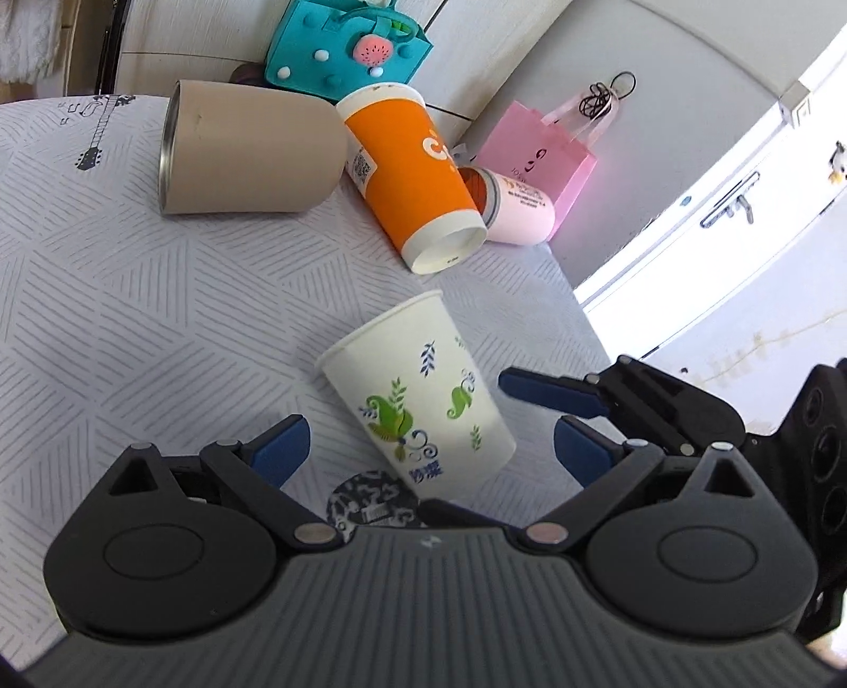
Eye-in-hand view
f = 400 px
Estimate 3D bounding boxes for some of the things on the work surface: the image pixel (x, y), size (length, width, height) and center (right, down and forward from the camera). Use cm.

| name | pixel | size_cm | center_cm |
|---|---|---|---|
| white floral paper cup | [408, 375] | [8.4, 4.1, 6.8] | [-0.5, 3.1, 16.6] |

